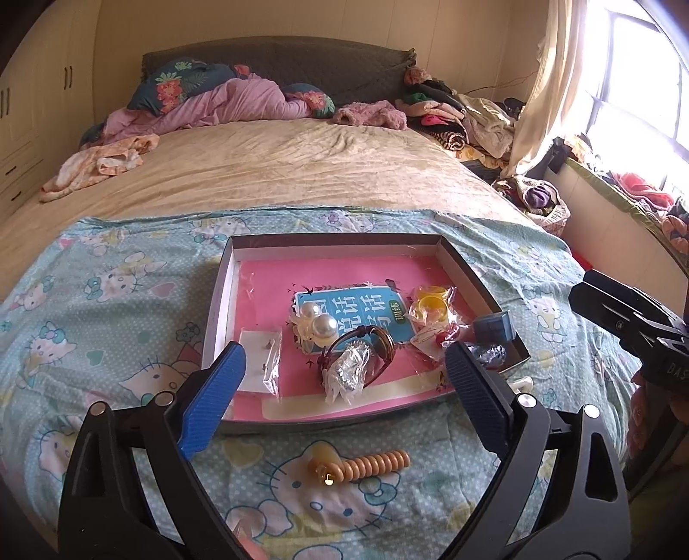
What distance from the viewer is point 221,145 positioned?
762 mm

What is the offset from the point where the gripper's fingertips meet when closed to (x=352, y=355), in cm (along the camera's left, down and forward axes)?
(-0.7, 2.9, 7.2)

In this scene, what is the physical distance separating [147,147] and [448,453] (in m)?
1.211

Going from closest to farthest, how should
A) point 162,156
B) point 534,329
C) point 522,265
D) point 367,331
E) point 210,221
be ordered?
point 367,331 → point 534,329 → point 210,221 → point 522,265 → point 162,156

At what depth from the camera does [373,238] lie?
0.353 metres

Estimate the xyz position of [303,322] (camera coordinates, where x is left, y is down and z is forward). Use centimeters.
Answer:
(3.6, 4.3, 23.3)

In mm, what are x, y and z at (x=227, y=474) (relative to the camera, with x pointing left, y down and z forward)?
(88, 150, 143)

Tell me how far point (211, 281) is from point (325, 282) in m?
0.138

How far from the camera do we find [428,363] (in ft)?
0.798

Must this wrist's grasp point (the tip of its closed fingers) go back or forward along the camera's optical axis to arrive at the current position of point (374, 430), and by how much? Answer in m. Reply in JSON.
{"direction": "forward", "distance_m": 0.058}

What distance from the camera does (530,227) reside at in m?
0.501

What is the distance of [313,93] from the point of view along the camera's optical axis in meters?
1.215

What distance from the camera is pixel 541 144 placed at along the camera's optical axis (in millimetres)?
1208

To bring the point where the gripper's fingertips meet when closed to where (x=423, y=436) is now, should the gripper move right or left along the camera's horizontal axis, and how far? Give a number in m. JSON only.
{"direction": "right", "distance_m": 0.069}

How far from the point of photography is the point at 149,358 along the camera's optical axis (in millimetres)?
201

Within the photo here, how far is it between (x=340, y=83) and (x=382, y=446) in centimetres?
202.8

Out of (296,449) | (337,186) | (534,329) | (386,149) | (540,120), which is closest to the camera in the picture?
(296,449)

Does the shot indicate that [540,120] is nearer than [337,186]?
No

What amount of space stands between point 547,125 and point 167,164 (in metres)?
2.015

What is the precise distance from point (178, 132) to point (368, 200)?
1149 mm

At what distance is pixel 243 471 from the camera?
0.149m

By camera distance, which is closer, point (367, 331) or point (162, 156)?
point (367, 331)

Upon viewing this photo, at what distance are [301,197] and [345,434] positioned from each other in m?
0.413

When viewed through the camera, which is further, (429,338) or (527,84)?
(527,84)

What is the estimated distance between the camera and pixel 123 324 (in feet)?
0.720

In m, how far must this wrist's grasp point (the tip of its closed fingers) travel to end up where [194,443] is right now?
0.086

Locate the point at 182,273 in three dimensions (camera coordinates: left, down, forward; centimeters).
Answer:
(20.0, -0.1, 28.5)
